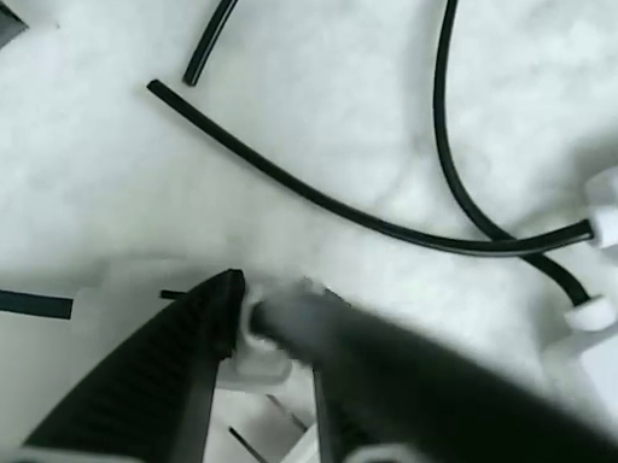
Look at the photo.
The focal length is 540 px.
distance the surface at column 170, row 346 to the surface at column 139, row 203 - 5.2 centimetres.
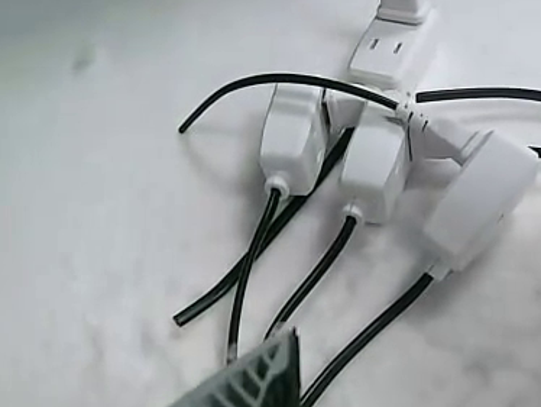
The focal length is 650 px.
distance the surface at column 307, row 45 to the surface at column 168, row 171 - 9.9 centimetres.
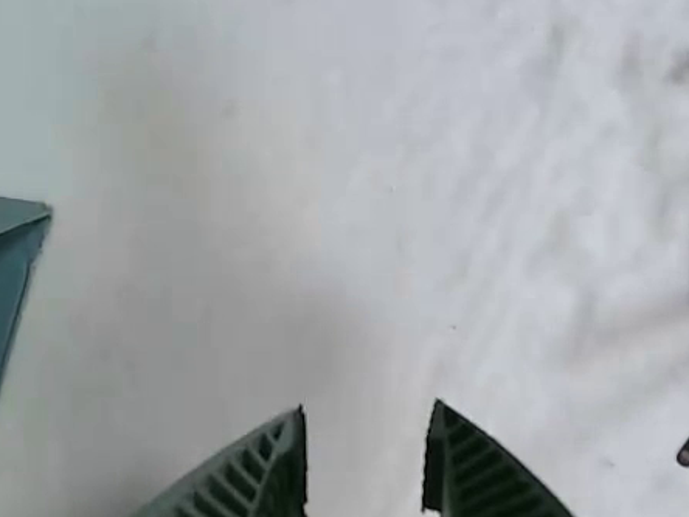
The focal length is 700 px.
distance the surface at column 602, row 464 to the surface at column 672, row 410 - 2.1 centimetres.
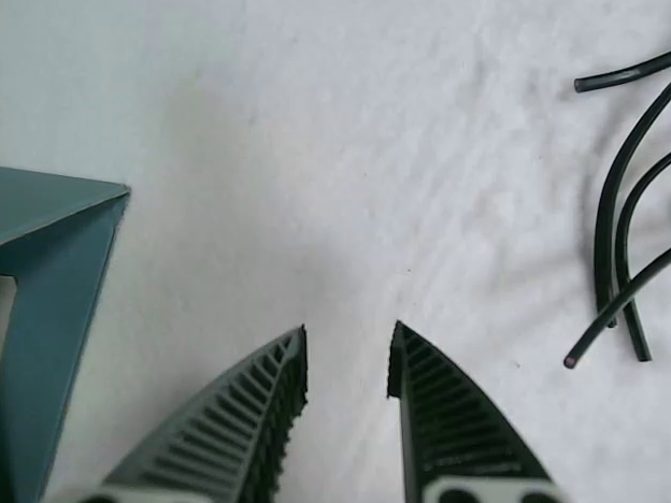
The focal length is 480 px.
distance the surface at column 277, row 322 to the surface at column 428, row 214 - 7.1 centimetres.
